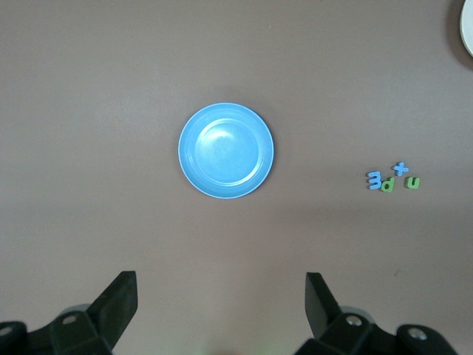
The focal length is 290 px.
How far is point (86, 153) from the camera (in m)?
0.640
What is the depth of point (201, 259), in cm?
66.4
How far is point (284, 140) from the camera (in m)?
0.612
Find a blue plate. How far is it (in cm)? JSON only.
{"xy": [227, 150], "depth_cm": 61.3}
